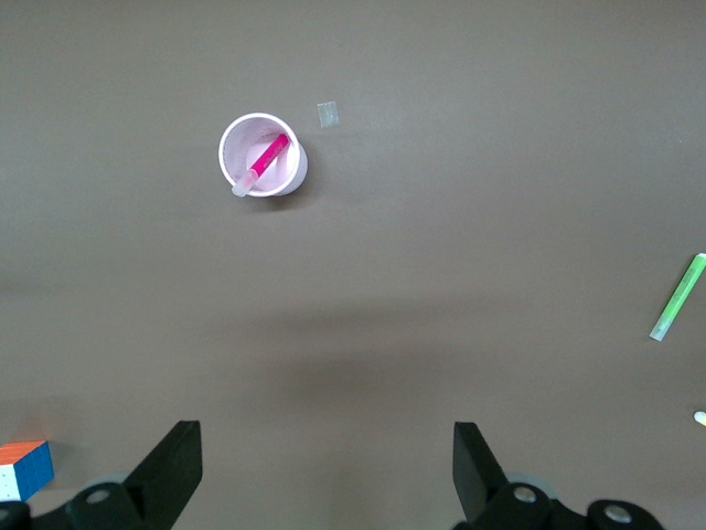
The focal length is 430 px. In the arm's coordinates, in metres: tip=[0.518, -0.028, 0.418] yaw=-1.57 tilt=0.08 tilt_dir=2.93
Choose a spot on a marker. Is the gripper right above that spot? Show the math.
Marker: at (266, 160)
Going straight down, the gripper lands at: (354, 262)
Gap right in the picture ≈ -0.099 m
Gap up in the picture ≈ 0.132 m
Picture right, in the arm's axes = (cos(yaw), sin(yaw)) = (cos(-1.57), sin(-1.57)) = (0.001, -1.000)
Picture up, in the arm's axes = (-sin(yaw), cos(yaw)) = (1.000, 0.001)
Move = gap right × picture right + gap up × picture up = -0.099 × (0.001, -1.000) + 0.132 × (1.000, 0.001) = (0.132, 0.099) m
New position = tip + move = (0.518, -0.028) + (0.132, 0.099) = (0.650, 0.071) m
Distance to move = √(0.132² + 0.099²) = 0.165 m
Lined up (within 0.02 m)? 0.165 ≥ 0.02, so no
